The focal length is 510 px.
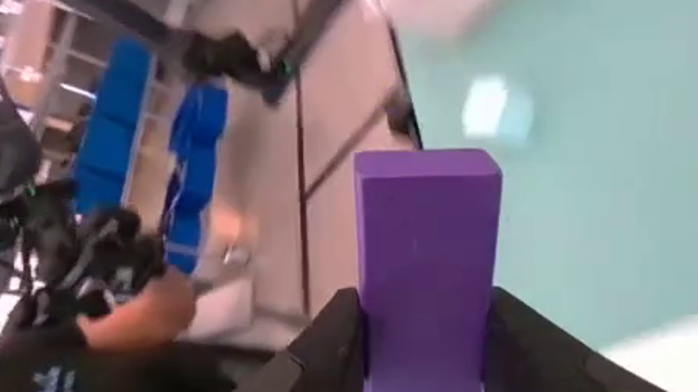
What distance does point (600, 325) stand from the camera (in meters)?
0.244

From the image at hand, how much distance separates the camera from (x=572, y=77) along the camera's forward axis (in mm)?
304

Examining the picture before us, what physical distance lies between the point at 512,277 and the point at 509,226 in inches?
1.32

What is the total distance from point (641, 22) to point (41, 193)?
21.76 inches

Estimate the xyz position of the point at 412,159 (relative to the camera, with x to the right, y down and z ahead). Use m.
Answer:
(0.011, -0.006, 0.088)

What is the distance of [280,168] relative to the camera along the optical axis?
3174mm

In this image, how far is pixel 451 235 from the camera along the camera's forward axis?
0.084 m

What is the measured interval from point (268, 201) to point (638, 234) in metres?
3.049

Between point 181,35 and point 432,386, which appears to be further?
point 181,35

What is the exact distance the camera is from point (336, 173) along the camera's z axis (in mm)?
2474

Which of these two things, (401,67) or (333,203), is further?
(333,203)

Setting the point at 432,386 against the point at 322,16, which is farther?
the point at 322,16

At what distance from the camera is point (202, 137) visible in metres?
3.751

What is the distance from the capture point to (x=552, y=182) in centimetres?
29.4

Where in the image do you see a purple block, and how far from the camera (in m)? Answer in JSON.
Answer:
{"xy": [426, 307], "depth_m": 0.088}

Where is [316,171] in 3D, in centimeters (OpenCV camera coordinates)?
(-17.1, -12.5, 268.9)

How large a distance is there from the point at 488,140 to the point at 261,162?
324.4 cm

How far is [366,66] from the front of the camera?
8.256ft
